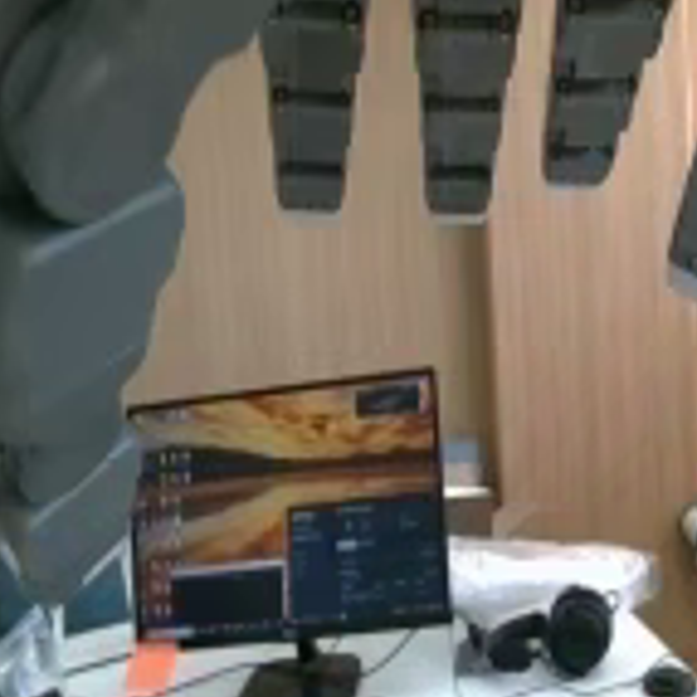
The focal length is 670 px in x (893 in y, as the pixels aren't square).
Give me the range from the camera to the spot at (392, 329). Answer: About 293.6 cm
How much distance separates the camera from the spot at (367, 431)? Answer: About 113.4 cm
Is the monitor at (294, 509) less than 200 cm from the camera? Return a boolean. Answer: True
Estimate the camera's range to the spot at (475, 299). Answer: About 291.3 cm
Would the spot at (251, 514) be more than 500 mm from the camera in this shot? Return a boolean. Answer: True
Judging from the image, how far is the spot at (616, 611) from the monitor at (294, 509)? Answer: About 60.2 cm
